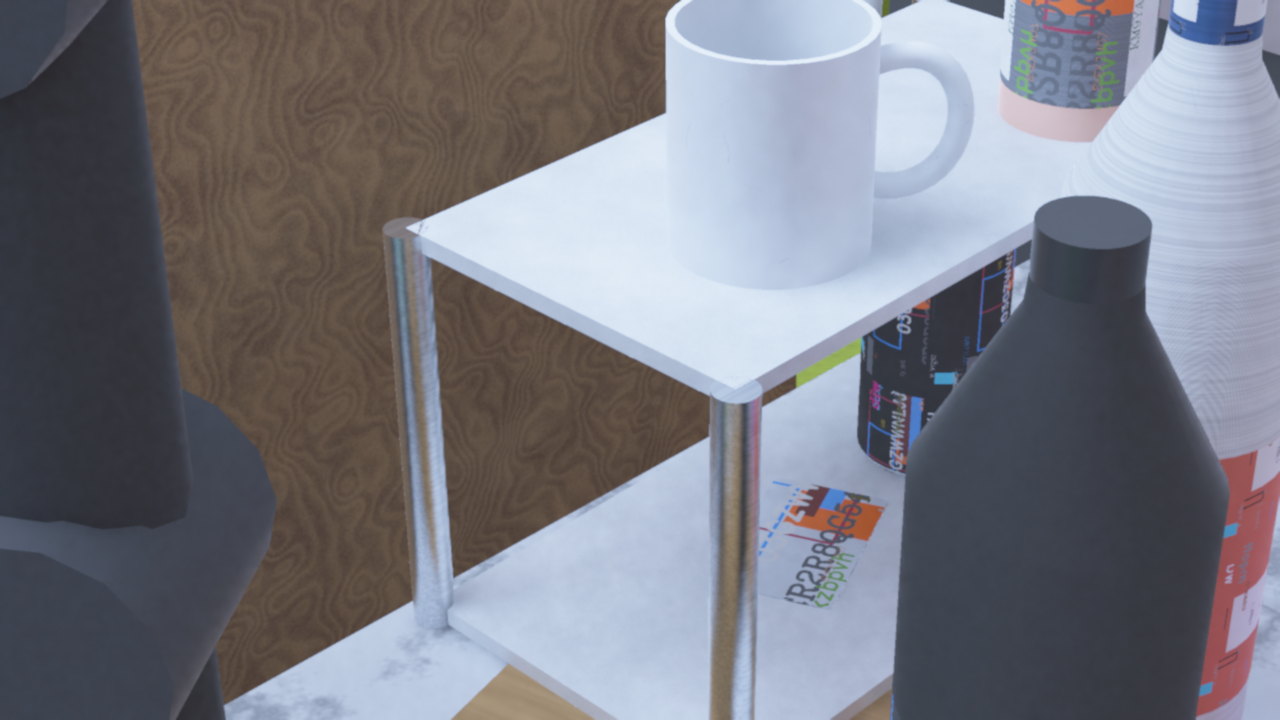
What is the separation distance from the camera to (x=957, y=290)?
944mm

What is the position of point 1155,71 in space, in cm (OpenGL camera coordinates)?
(16.9, 9.5, -71.8)

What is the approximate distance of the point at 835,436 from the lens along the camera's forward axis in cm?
103.3

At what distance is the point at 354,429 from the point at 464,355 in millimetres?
79

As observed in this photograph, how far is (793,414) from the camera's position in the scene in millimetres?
1050

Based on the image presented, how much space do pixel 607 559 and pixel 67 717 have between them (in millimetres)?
370

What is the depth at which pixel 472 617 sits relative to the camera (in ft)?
3.01

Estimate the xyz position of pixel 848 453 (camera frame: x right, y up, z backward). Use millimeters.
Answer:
(97, -44, -1020)

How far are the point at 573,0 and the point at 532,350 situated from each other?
0.20 meters

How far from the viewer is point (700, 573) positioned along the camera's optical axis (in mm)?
941

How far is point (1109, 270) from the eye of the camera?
0.55 m

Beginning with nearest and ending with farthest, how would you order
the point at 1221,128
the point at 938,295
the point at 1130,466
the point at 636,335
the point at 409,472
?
the point at 1130,466
the point at 1221,128
the point at 636,335
the point at 409,472
the point at 938,295

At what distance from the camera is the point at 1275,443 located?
759 mm

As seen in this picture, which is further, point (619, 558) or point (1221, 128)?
point (619, 558)

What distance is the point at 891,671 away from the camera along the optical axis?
88.3 centimetres

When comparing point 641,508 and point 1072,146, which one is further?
point 641,508

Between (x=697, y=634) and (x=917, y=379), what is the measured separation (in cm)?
15.8
